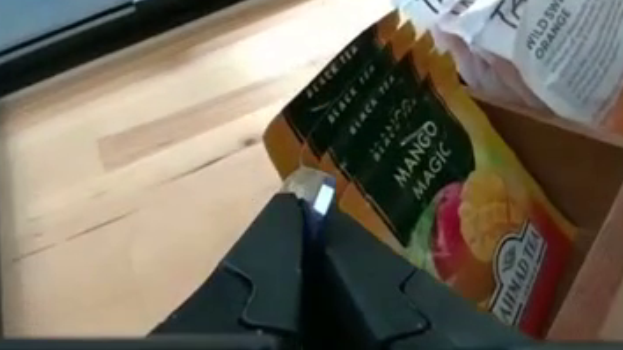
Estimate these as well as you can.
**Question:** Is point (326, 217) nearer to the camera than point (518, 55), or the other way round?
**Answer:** Point (326, 217)

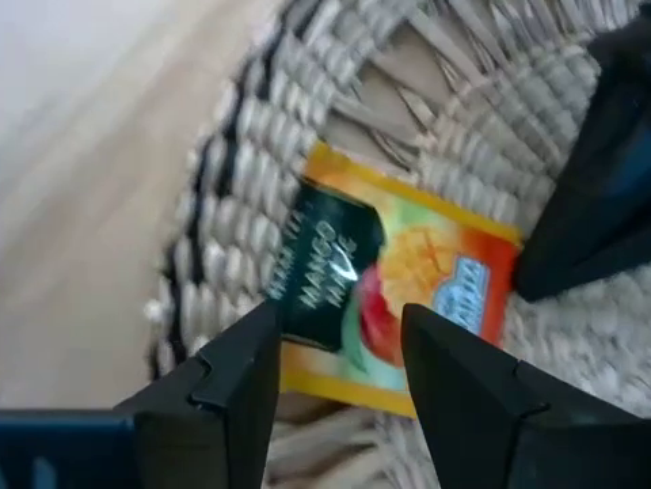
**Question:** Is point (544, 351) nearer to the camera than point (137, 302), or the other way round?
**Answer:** Point (137, 302)

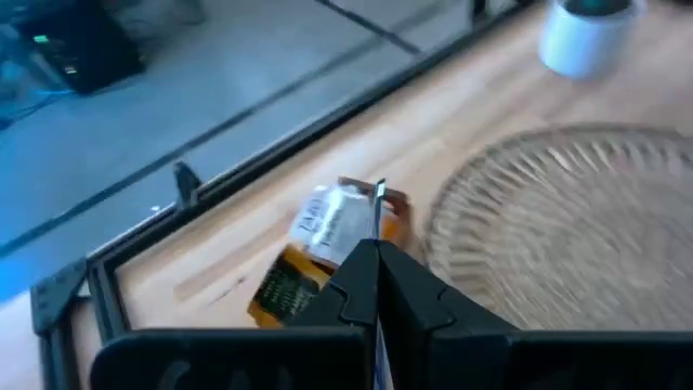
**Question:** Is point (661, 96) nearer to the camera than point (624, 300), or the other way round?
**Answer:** Point (624, 300)

